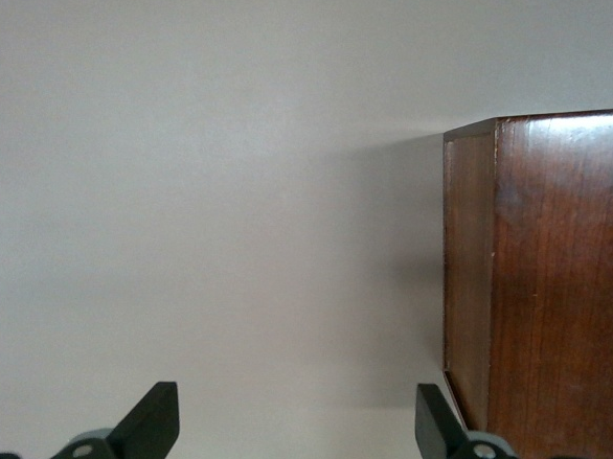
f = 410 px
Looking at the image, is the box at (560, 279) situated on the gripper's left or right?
right
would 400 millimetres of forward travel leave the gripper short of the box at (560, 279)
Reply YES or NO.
NO
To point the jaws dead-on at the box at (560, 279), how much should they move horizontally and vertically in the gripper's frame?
215 millimetres to the right, 22 millimetres up
